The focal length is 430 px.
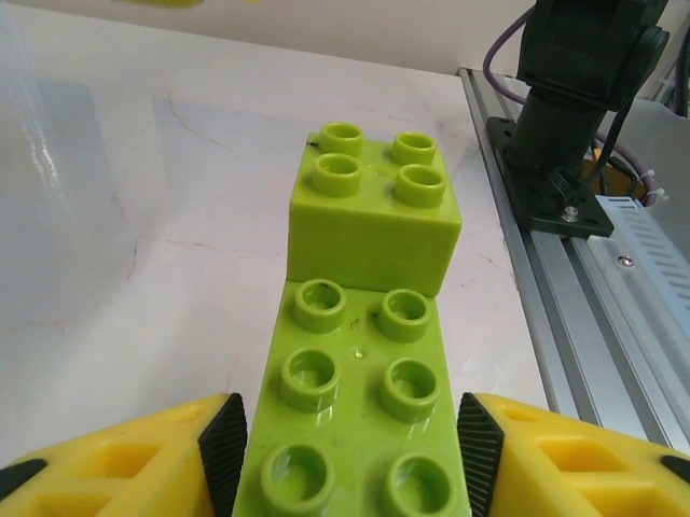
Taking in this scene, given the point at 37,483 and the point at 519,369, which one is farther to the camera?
the point at 519,369

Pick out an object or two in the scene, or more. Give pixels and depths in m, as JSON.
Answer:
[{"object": "long green plate", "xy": [356, 378], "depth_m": 0.071}, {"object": "square green brick", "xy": [371, 226], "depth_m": 0.079}]

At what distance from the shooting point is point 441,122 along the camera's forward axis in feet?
1.48

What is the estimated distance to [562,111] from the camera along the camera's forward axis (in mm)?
325

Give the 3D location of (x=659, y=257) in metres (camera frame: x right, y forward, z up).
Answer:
(0.227, 0.303, 0.000)

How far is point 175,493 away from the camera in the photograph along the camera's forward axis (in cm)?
6.0

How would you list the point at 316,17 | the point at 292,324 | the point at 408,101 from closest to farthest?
the point at 292,324 → the point at 408,101 → the point at 316,17

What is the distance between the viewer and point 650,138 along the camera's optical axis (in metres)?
0.50

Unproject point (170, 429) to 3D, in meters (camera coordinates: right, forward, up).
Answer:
(-0.030, 0.073, -0.030)

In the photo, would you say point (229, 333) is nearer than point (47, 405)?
No

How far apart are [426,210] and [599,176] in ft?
1.25

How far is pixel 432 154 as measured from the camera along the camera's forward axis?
92mm

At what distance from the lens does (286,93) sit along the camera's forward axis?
0.46m

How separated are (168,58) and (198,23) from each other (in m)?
0.16

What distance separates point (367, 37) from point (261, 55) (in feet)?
0.53

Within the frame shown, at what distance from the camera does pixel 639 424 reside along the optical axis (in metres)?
0.20

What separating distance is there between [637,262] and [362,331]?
0.30 meters

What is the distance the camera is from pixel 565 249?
0.30 metres
